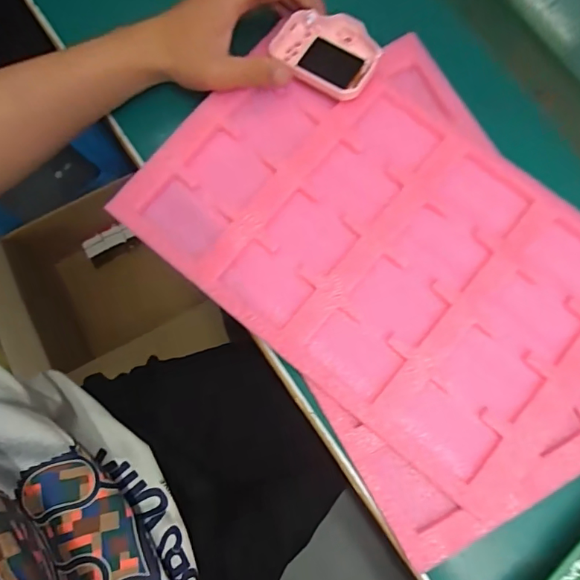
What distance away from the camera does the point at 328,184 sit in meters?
0.36

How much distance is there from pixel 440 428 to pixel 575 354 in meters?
0.11

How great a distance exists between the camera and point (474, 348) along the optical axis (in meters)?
0.32

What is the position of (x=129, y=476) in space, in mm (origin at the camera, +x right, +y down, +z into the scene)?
(-157, 185, 452)

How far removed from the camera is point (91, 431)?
1.549 ft

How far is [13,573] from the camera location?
264 mm

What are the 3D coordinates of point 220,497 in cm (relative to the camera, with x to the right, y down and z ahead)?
(-7.9, 24.3, 52.4)

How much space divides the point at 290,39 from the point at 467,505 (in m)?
0.39

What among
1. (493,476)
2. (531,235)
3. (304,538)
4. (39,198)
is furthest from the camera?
(39,198)

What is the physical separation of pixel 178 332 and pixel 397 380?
672 millimetres

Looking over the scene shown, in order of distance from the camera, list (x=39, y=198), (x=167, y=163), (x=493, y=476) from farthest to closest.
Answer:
(x=39, y=198) → (x=167, y=163) → (x=493, y=476)

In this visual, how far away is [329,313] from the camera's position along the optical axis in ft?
1.12

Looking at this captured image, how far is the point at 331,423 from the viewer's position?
332mm

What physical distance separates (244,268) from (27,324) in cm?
90.3

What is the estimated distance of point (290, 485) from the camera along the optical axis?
54.8 centimetres

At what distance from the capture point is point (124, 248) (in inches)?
45.01

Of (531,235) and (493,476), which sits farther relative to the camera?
(531,235)

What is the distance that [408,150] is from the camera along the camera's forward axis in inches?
14.28

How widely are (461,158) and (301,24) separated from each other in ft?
0.57

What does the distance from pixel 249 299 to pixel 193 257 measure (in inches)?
2.19

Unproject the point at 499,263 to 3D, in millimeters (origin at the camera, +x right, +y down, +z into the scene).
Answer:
(161, -20, 337)

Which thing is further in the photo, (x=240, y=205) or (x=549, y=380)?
(x=240, y=205)

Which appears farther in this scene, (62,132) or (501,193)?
(62,132)
